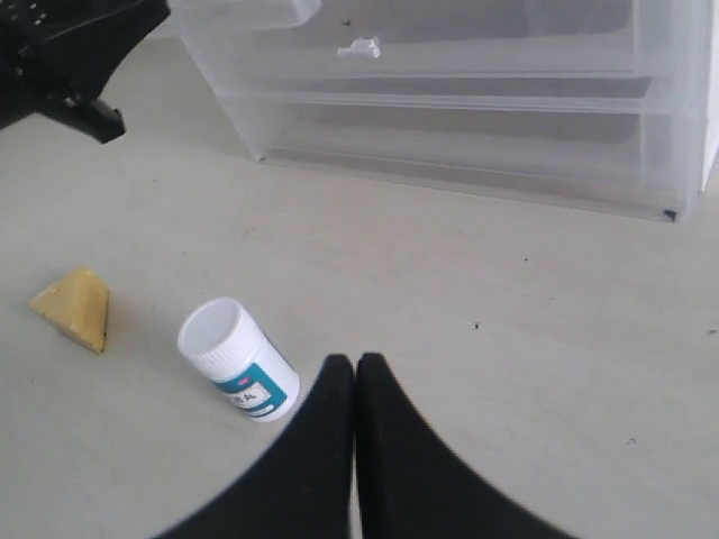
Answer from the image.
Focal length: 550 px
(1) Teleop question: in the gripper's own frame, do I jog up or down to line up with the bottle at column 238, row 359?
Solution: down
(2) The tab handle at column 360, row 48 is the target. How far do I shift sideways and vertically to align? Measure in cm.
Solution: 0.5 to the right, then 6.7 up
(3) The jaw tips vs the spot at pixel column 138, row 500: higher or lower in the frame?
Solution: higher
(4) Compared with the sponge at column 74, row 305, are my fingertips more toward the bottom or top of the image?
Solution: bottom
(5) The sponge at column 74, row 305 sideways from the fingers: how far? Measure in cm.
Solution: 20.2 to the left
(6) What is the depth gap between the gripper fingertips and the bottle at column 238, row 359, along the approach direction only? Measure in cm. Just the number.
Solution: 12.4
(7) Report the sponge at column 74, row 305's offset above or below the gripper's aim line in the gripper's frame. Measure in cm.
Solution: 11.0 down
